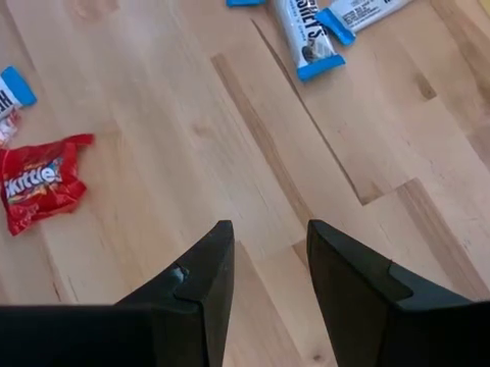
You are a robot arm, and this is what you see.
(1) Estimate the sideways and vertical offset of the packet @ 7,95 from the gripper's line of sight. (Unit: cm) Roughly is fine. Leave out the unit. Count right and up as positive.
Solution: [-20, 3]
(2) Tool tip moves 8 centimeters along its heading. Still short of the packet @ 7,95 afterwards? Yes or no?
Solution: Yes.
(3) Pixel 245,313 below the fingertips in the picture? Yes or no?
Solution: Yes.
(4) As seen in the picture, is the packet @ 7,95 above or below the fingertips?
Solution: Above.
